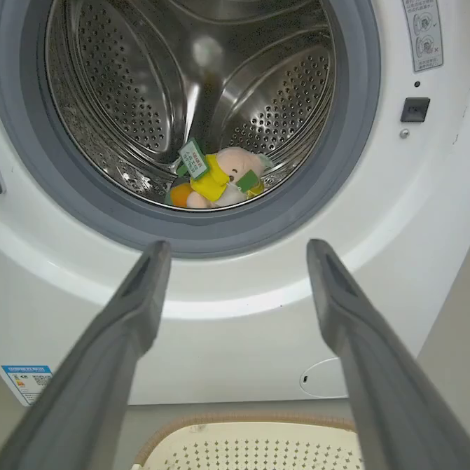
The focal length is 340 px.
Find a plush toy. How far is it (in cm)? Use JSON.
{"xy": [228, 185], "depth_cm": 47.9}
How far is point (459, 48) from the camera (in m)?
0.271
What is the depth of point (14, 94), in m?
0.290
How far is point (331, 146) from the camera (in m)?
0.334
